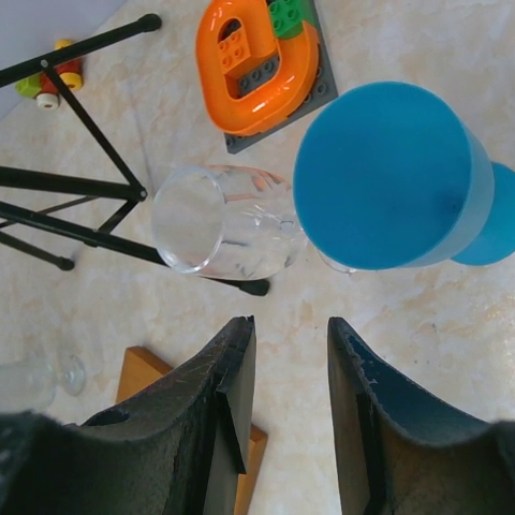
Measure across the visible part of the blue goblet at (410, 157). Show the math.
Real span ≈ 7.5 cm
Edge pixels: (407, 84), (415, 265)
Span in pixels = √((415 - 407)² + (265 - 84)²) = 181 px
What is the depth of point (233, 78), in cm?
44.4
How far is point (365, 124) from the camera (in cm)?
21.4
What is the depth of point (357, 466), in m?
0.082
